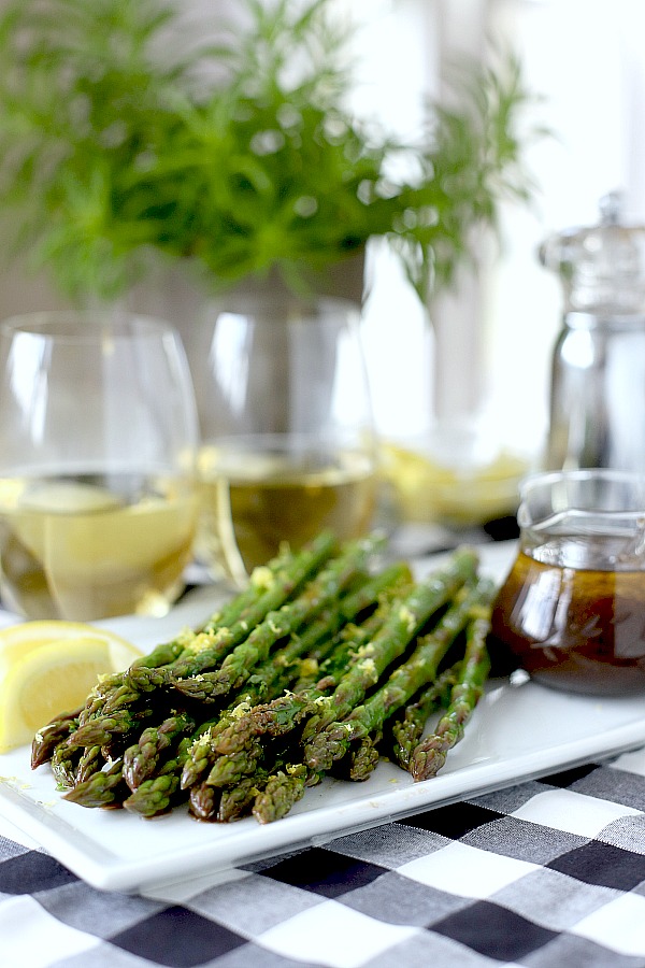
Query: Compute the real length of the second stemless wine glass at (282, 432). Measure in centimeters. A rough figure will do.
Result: 13 centimetres
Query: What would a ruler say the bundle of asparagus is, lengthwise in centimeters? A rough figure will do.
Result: 15 centimetres
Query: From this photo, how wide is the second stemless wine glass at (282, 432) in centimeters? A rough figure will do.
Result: 8 centimetres
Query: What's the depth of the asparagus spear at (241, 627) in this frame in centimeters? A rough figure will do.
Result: 56 centimetres
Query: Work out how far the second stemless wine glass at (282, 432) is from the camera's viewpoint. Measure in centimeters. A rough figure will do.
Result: 74 centimetres
